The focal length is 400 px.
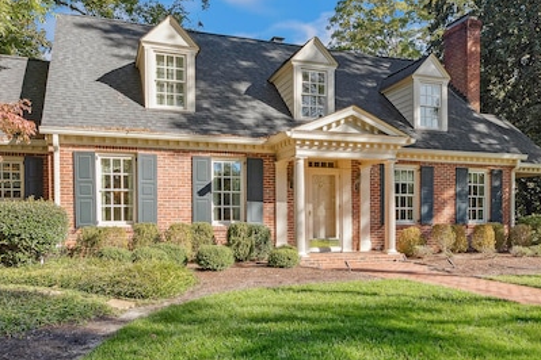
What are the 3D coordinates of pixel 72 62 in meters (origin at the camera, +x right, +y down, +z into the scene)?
(-5.79, -3.43, 11.05)

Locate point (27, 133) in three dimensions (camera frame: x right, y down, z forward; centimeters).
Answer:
(-507, -98, 780)

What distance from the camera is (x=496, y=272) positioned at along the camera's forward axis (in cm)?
1026

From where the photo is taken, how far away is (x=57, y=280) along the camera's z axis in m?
7.03

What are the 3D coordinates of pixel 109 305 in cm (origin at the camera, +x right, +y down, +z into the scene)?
(-248, 193, 594)

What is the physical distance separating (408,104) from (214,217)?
26.0ft

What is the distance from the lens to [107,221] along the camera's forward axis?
1013cm

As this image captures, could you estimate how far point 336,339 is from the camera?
183 inches

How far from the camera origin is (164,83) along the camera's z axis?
1125 cm

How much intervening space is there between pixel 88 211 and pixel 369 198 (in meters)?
8.17

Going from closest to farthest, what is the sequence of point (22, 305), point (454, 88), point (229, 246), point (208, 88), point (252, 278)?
point (22, 305)
point (252, 278)
point (229, 246)
point (208, 88)
point (454, 88)

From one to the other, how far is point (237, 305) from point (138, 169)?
550 centimetres

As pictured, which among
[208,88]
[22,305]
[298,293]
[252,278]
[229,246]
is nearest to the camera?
[22,305]

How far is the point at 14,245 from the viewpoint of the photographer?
845 centimetres

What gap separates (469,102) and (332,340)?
1510 cm

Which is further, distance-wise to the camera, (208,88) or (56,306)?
(208,88)

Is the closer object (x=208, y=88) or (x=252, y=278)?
(x=252, y=278)

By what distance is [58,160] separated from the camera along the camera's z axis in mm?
9363

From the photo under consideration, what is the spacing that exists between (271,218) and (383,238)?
3.68 meters

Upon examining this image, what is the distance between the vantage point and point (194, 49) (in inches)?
454

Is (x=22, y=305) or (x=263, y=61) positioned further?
(x=263, y=61)

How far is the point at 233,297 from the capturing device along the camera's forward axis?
656 cm

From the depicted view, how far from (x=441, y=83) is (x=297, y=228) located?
25.0 feet
